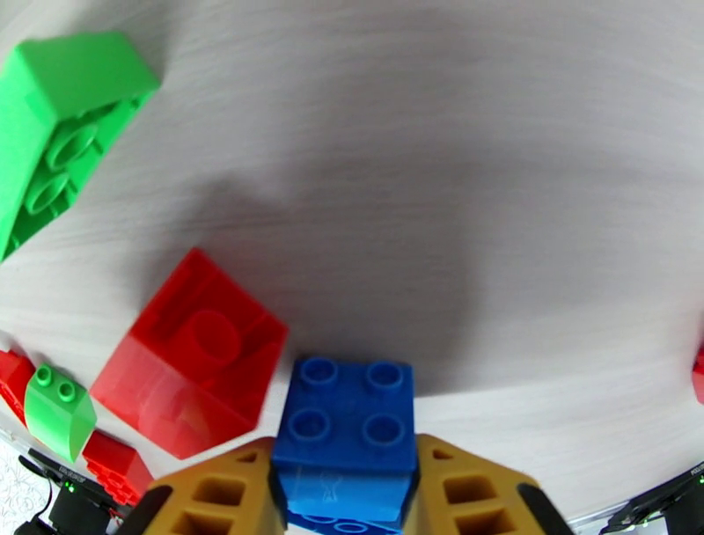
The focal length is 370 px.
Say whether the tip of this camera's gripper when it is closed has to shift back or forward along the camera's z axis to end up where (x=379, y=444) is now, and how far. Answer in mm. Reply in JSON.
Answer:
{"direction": "back", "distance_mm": 19}

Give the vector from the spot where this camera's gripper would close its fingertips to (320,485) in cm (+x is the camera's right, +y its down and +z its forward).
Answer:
(-0.8, -0.1, -1.8)

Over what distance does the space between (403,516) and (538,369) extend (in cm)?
5.5

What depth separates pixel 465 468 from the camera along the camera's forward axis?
7.0cm

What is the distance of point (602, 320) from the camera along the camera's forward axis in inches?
3.26

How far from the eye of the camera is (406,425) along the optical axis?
0.078 meters

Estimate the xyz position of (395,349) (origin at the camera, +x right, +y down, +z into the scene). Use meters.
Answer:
(0.012, 0.020, 0.093)

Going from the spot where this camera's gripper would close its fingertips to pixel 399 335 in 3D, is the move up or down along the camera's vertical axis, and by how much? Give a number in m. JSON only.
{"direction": "up", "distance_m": 0.033}

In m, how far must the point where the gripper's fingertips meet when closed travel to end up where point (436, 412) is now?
0.030

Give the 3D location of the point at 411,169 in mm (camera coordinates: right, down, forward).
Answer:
(12, -19, 68)

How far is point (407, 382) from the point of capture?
0.293 ft

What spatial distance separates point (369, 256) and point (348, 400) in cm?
3.4

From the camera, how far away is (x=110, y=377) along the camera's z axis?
0.064 meters

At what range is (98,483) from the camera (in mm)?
231

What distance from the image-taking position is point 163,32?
0.055m

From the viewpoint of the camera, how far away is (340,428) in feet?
0.255

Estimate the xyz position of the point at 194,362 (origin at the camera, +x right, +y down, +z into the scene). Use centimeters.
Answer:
(-2.9, 1.7, 6.4)

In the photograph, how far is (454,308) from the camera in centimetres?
8.5

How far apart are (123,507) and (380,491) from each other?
31.7cm

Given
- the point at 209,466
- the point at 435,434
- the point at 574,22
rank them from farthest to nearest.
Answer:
the point at 435,434 > the point at 209,466 > the point at 574,22

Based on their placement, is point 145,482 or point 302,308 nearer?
point 302,308

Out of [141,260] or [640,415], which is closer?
[141,260]

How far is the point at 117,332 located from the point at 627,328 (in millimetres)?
159

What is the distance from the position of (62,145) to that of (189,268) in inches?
1.58

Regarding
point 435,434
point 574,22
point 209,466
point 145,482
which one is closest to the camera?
point 574,22

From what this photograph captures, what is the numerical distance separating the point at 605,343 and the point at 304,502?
0.094m

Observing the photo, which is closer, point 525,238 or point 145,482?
point 525,238
